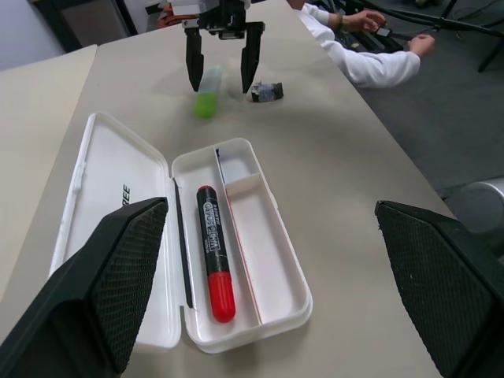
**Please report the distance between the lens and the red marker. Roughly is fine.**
roughly 9 inches

